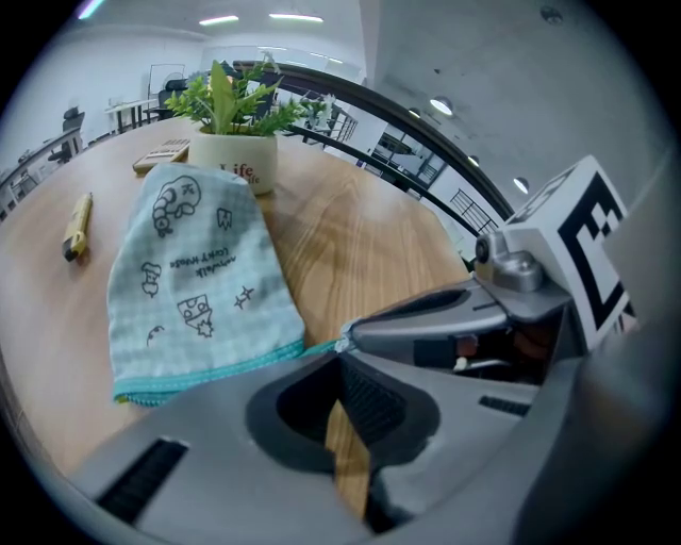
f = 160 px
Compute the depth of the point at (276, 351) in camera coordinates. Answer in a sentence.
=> It's 9.0 cm away.
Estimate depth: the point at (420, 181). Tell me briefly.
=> Somewhere near 493.2 cm.
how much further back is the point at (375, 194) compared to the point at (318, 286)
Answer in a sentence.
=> The point at (375, 194) sits 22.8 cm further back.
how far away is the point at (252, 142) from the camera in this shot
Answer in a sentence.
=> The depth is 13.7 cm.
